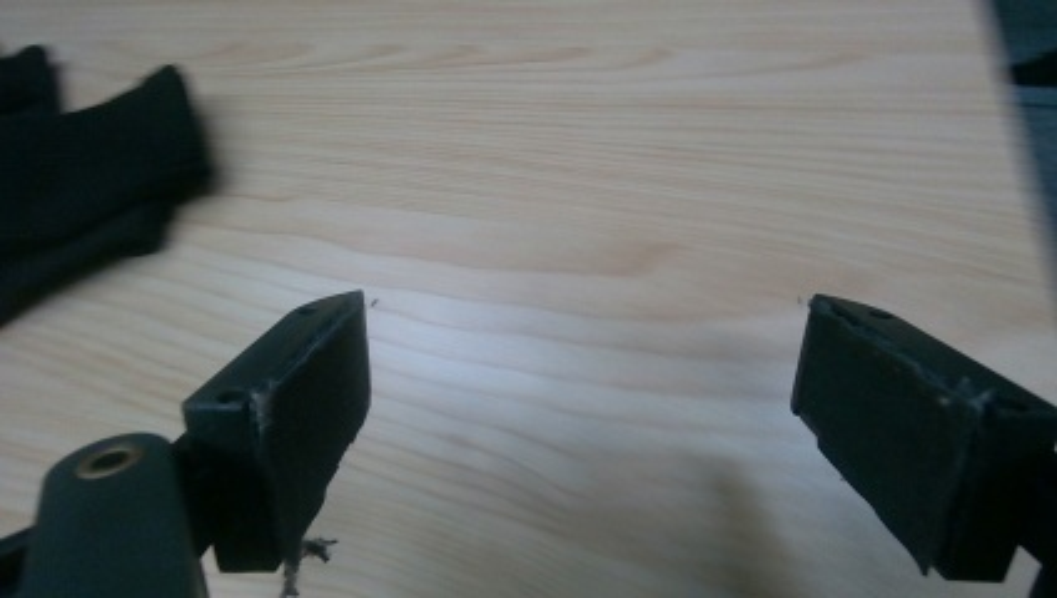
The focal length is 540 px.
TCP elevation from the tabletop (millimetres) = 29
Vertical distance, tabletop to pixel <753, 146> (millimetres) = 0
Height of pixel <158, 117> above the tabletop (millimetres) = 15
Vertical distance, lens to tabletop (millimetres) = 127
